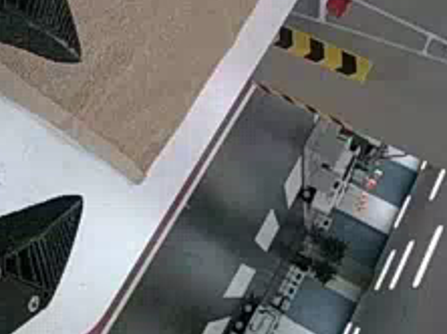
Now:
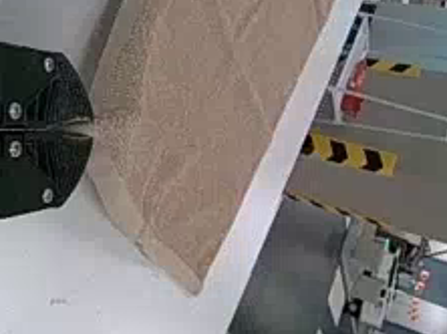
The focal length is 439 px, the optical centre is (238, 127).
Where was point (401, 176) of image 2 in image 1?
[372, 83]
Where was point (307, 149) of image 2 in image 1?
[285, 44]
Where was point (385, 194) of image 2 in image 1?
[354, 98]
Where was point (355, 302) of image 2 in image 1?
[309, 190]
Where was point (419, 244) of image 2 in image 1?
[379, 145]
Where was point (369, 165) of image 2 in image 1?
[343, 69]
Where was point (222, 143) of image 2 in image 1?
[176, 45]
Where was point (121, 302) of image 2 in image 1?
[60, 188]
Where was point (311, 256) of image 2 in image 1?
[275, 145]
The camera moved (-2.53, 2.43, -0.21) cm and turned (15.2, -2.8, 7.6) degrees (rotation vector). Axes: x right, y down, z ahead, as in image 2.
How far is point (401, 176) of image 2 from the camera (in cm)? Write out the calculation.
Same point in image 1: (372, 83)
Lens distortion: small
Corrected for the turn = (372, 83) rotated by (-15.2, 2.8, -7.6) degrees = (397, 181)
Parallax in y = 181 - 176 = 5 px, too small to triangulate
Depth ≈ 223.9 cm
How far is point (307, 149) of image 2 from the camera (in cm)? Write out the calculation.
Same point in image 1: (285, 44)
Lens distortion: small
Corrected for the turn = (285, 44) rotated by (-15.2, 2.8, -7.6) degrees = (302, 154)
Parallax in x = 302 - 307 = -5 px, too small to triangulate
Depth ≈ 245.1 cm
